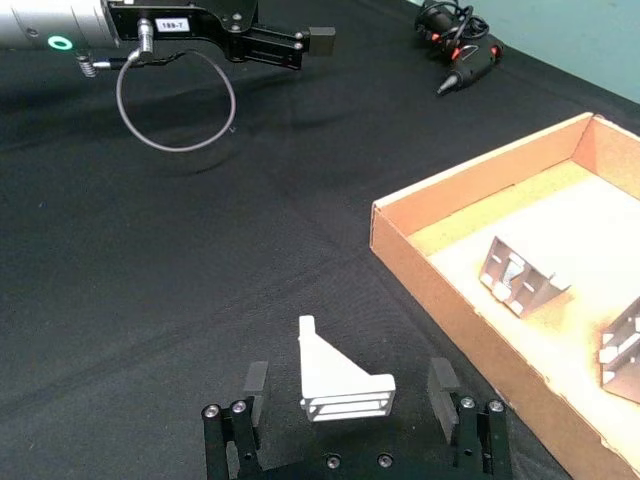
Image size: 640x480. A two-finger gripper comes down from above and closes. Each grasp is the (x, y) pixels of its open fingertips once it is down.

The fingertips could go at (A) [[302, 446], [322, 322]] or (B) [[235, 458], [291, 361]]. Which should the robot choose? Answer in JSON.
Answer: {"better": "A", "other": "finger_hits_object"}

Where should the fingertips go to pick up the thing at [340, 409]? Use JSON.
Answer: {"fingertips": [[287, 460], [348, 329]]}

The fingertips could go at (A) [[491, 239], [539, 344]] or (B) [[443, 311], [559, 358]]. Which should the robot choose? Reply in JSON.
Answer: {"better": "A", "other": "misses"}

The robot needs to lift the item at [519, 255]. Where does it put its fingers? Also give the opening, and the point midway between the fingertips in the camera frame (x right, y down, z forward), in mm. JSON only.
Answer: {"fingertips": [[458, 275], [566, 317]], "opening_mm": 59, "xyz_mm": [107, 31, 219]}

